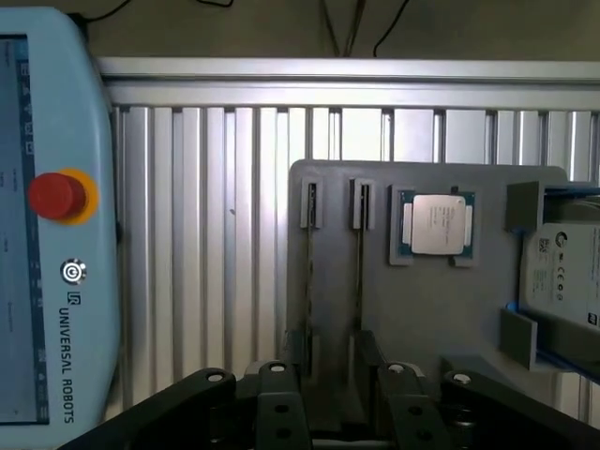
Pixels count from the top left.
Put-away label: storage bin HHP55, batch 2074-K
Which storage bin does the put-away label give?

The label gives storage bin HHP55.

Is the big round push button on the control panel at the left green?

No, the big round push button is red.

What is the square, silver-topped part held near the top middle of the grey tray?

A computer processor (CPU)

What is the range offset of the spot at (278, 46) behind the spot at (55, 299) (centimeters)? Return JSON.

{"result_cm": 87.1}

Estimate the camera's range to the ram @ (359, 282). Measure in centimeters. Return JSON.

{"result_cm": 27.2}

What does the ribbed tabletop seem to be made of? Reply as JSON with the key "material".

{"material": "metal"}

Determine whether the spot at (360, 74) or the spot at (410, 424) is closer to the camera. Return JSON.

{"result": "spot at (410, 424)"}

